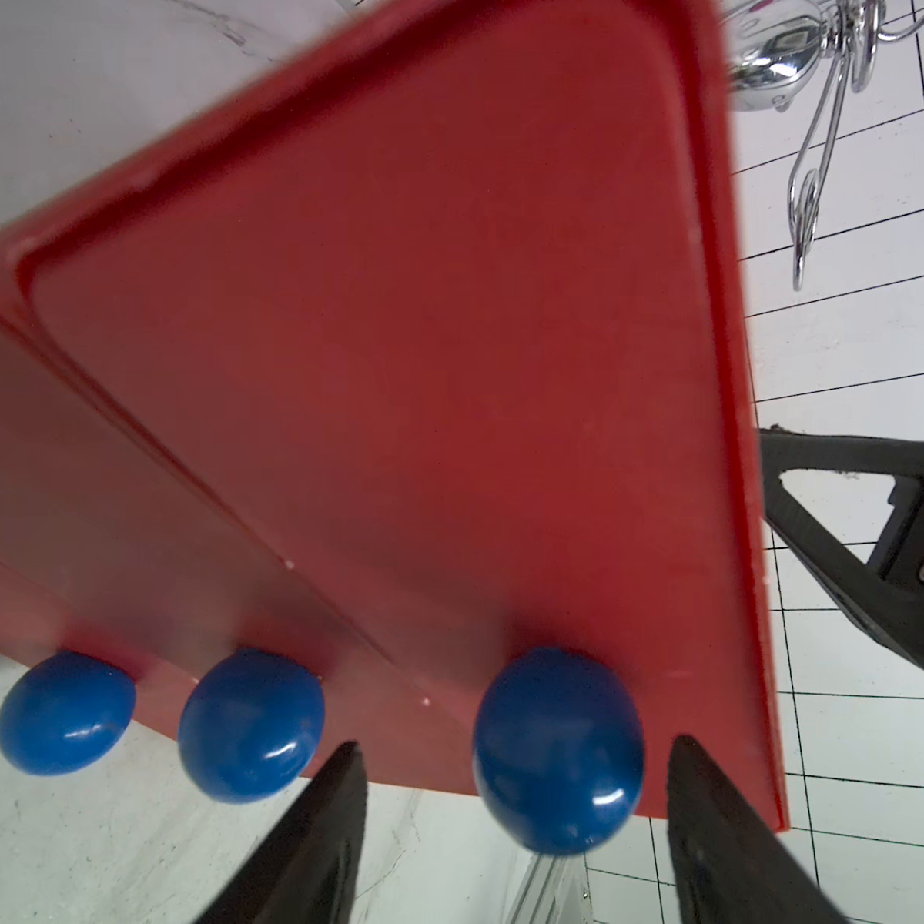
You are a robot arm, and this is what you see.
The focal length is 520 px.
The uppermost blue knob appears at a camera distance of 8.3 centimeters.
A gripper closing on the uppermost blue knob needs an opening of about 2.8 centimeters.
